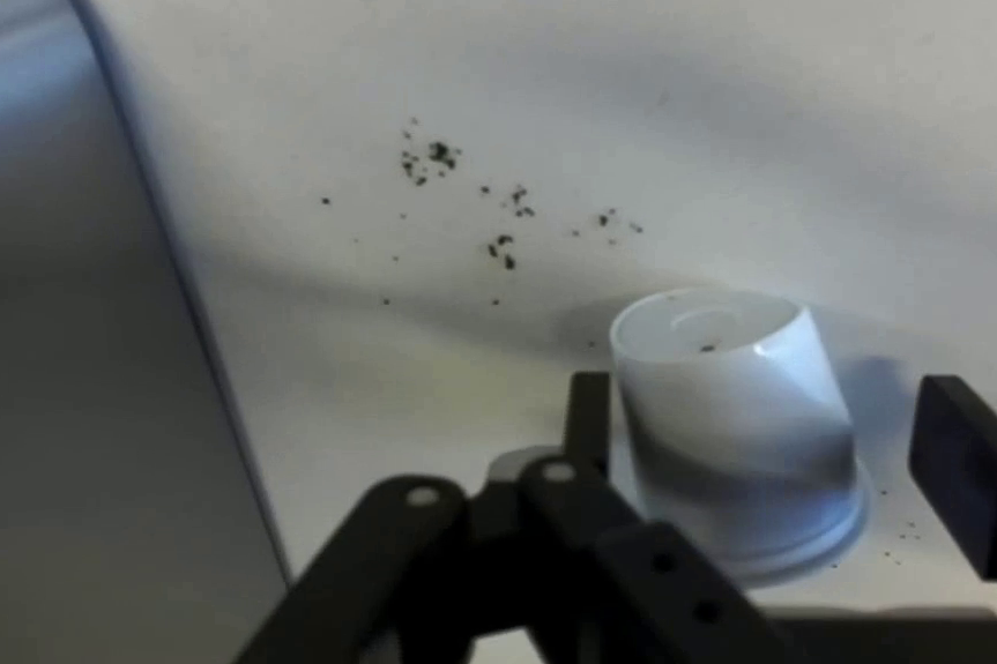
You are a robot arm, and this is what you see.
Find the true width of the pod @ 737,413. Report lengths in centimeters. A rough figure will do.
4 cm
